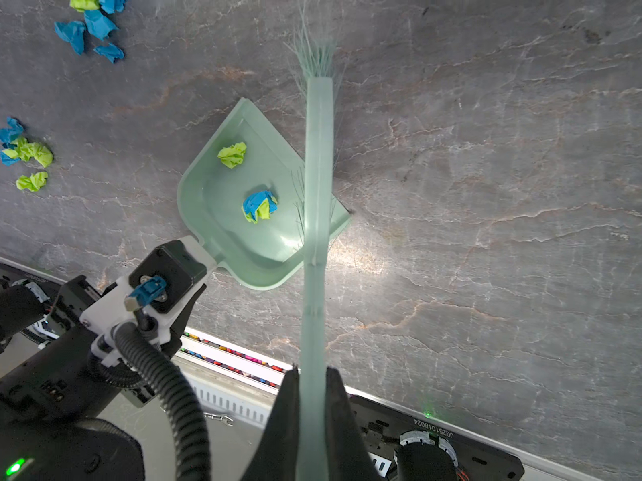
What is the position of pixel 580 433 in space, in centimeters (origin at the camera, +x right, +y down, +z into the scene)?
(26.1, 18.2, 29.1)

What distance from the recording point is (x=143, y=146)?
28.8 cm

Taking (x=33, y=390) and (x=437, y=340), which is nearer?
(x=33, y=390)

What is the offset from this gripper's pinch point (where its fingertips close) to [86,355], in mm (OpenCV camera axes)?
(-149, 23, 76)

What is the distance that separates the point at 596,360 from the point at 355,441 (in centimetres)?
31.5

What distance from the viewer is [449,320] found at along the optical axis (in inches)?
10.98

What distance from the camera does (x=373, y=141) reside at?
236mm

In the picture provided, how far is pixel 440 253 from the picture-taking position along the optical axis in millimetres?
257

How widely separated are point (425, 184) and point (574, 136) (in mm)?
105

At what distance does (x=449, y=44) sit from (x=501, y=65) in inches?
1.57

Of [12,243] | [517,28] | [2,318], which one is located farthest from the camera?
[12,243]

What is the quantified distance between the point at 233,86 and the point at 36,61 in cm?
24.5

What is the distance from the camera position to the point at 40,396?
15.1 cm

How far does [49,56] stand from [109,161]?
115 mm

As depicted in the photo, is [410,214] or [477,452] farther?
[477,452]

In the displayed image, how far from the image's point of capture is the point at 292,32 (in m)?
0.22

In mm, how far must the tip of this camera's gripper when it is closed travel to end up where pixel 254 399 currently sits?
347

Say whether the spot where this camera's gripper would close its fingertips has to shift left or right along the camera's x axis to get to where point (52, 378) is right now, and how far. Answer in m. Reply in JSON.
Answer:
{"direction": "left", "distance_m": 0.157}

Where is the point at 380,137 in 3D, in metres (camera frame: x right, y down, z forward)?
(0.051, -0.084, 0.233)

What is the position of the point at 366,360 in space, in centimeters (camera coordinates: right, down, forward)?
(5.1, 13.0, 32.0)

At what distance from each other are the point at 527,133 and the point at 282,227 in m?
0.22

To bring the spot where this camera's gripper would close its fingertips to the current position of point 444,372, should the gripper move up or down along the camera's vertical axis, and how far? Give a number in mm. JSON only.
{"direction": "down", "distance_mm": 85}

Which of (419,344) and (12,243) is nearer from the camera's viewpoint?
(419,344)

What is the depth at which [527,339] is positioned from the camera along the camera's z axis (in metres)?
0.27

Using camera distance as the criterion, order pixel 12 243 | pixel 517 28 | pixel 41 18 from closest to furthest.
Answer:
pixel 517 28 → pixel 41 18 → pixel 12 243

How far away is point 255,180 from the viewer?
27.2 cm

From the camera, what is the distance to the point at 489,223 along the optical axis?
23.9 cm
